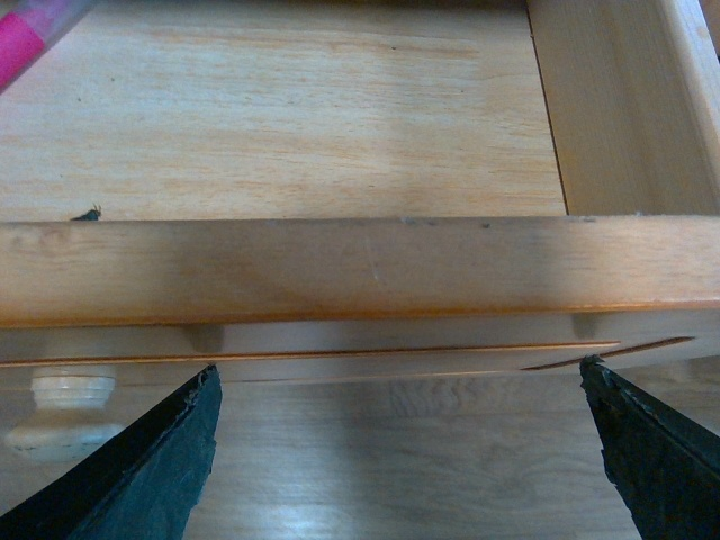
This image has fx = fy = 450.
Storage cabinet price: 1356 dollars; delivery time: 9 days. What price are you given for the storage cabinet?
The storage cabinet is priced at 1356 dollars.
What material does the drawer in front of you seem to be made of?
Light-coloured wood
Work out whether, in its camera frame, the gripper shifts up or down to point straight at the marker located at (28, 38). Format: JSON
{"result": "up"}
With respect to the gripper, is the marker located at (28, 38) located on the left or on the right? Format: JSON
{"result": "left"}
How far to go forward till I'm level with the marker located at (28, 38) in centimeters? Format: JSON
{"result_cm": 14.9}
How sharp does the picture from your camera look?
The picture is somewhat soft and grainy, though the main shapes are still clear.
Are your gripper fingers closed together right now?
No, they are apart.
